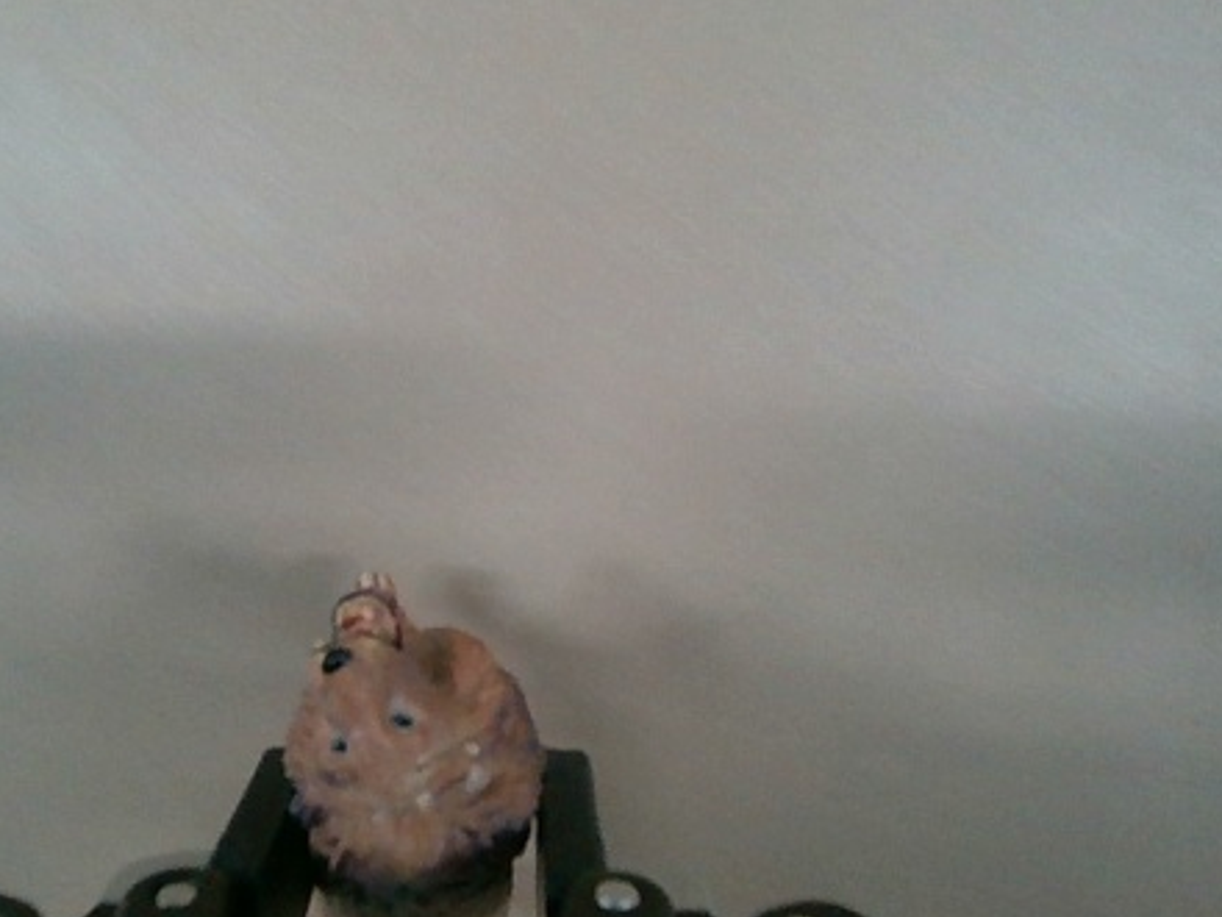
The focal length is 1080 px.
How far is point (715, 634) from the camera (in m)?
0.205
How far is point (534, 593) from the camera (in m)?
0.209
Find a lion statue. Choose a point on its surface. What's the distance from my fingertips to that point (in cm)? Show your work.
Where the fingertips would meet: pixel (424, 858), depth ≈ 16.4 cm
Lion statue: pixel (412, 759), depth ≈ 12.3 cm
Ahead = object depth − fingertip depth = 12.3 − 16.4 = -4.1 cm
Right of the fingertips ≈ 0.1 cm
Down from the fingertips ≈ -2.7 cm
Straight-line distance = √(ahead² + right² + down²) = √((-4.1)² + 0.1² + (-2.7)²) = 4.9 cm
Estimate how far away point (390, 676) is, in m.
0.127
